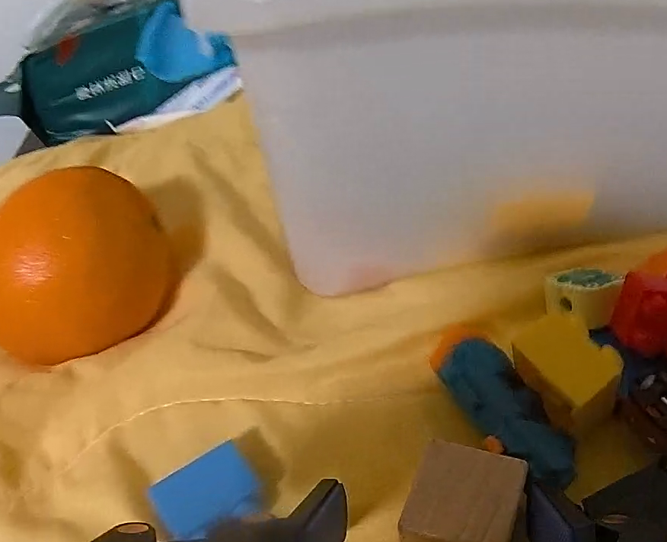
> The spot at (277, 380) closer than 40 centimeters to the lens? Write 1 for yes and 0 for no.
1
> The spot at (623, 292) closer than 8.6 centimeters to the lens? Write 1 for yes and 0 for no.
0
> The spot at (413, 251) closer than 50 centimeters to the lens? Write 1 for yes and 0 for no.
1
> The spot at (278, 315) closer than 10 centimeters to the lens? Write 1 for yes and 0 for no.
0
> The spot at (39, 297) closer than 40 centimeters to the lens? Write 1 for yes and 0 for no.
1
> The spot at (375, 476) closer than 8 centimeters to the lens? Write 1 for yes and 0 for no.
0
